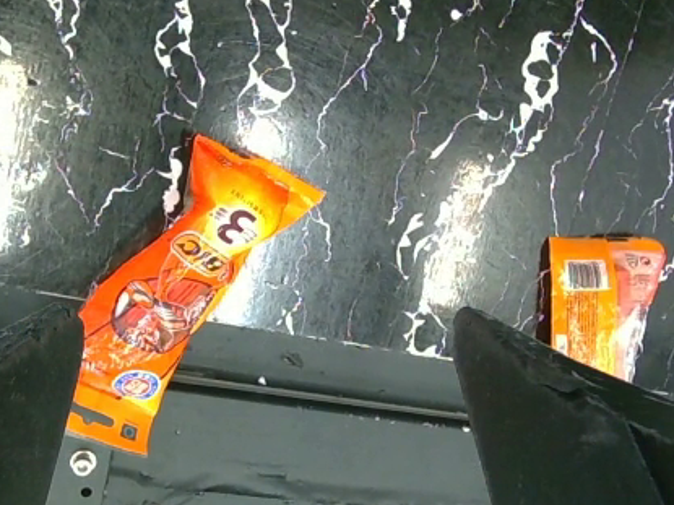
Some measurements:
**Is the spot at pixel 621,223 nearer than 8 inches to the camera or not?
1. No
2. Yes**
1.

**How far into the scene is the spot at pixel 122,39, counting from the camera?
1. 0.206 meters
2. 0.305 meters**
2.

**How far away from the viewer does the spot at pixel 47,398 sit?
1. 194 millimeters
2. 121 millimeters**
2.

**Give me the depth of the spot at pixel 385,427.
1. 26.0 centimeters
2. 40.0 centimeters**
2.

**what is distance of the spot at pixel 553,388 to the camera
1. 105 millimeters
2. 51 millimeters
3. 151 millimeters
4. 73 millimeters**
1.

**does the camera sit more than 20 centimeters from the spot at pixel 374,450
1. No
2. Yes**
2.

